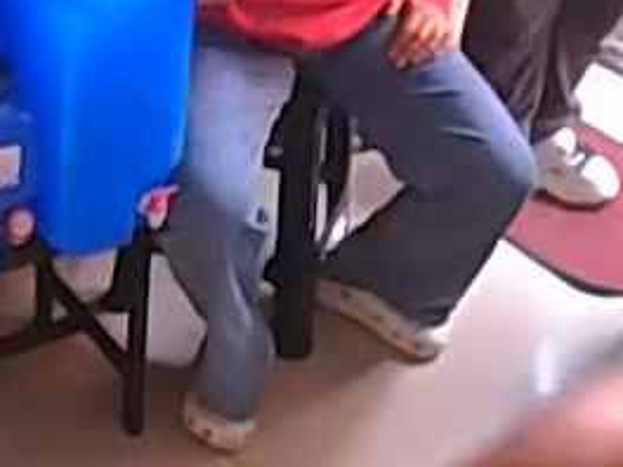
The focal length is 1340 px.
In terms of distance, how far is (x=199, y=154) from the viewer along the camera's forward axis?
1660mm

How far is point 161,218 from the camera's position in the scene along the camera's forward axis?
63.83 inches

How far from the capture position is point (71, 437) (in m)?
1.918

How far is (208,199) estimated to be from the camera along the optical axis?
166.4cm

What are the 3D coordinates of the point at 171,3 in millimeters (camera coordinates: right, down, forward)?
(-152, -251, 1445)

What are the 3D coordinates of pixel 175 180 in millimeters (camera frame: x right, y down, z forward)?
(-163, -63, 1601)

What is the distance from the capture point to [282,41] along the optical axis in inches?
70.77

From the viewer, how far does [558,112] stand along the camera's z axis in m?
2.491

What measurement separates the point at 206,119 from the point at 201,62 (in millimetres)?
71

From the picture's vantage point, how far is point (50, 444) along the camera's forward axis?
6.290ft

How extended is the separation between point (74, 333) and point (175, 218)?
34.8 cm

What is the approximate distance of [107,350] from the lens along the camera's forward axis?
1.916 metres

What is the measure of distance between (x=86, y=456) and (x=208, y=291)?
1.200ft

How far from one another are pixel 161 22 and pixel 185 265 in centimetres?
37.1

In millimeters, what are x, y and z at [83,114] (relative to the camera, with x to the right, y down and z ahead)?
(-255, -134, 1486)

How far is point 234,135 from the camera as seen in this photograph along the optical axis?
66.95 inches
